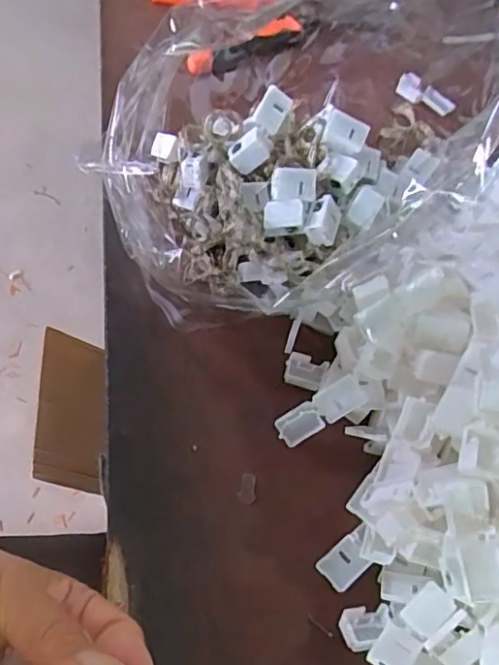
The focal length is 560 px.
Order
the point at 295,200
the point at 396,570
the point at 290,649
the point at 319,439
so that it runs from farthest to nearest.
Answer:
the point at 295,200, the point at 319,439, the point at 396,570, the point at 290,649

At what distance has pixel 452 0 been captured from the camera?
0.698 metres

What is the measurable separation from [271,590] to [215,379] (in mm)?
134

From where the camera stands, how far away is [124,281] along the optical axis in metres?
0.386

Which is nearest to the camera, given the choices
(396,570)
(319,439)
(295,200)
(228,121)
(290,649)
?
(290,649)

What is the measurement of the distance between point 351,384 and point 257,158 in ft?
0.585

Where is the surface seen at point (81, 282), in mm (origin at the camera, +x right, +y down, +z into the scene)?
(-396, -114, 1313)

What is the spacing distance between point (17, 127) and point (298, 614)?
1623 millimetres

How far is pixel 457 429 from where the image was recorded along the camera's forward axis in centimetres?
29.2

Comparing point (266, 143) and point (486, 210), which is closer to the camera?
point (486, 210)

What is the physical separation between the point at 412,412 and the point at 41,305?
42.70 inches

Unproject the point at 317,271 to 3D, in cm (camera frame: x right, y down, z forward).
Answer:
(4.3, -3.7, 38.4)

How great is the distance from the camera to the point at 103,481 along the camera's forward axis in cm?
31.3

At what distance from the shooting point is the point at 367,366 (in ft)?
1.117

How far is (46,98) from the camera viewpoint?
1.570 m

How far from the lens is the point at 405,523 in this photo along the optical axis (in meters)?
0.284

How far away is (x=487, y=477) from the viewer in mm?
270

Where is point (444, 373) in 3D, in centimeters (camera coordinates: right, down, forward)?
(10.7, 2.5, 32.6)

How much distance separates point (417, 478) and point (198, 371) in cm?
14.6

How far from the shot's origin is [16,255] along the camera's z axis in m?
1.297

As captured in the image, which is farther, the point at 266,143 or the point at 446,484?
the point at 266,143

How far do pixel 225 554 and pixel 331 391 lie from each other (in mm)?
115

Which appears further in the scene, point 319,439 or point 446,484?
point 319,439
